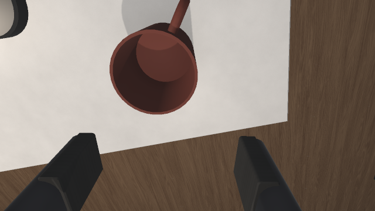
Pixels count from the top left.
Q: how far away is the surface at column 2, row 199 from the mug located at column 156, row 66
A: Roughly 6.7 feet in a straight line.
Q: Tell me how far into the scene the surface at column 88, row 76 sits, measured from the camera.
A: 1.0 feet or so.
Q: The mug located at column 156, row 66 further away than the surface at column 2, row 199?
A: Nope
Q: Measure the surface at column 88, row 76 to the surface at column 341, row 80, straight line.
A: It's about 4.3 feet.
Q: From the camera, how far is the surface at column 291, row 116?
A: That's 3.9 feet.
Q: Between the surface at column 108, row 156 and the surface at column 318, row 170, how far is it?
A: Straight line: 5.0 feet.
